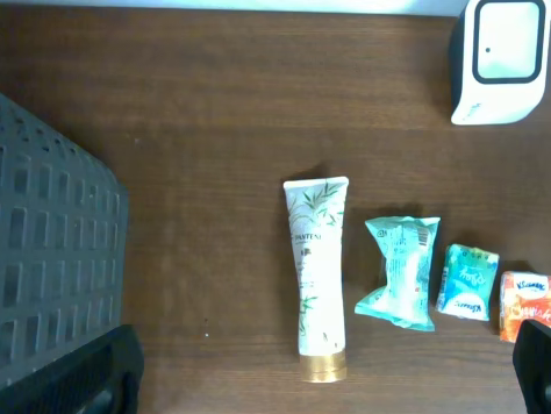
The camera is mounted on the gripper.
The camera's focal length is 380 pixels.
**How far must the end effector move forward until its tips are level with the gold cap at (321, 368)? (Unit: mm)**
Roughly 199 mm ahead of the tips.

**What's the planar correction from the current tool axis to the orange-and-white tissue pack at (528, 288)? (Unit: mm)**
Shift 215 mm to the right and 185 mm down.

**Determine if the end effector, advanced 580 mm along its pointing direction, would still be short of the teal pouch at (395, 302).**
nope

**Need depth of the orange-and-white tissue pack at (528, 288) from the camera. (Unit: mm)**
It's about 410 mm away.

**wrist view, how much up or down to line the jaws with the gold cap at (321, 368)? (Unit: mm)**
Approximately 236 mm down.

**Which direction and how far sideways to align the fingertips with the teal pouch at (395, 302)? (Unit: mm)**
66 mm to the right.

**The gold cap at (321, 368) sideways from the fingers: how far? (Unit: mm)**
Close to 10 mm to the left.

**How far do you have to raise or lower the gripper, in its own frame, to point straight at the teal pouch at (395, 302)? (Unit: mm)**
The up/down move of the end effector in its own frame that lines it up with the teal pouch at (395, 302) is 181 mm down.

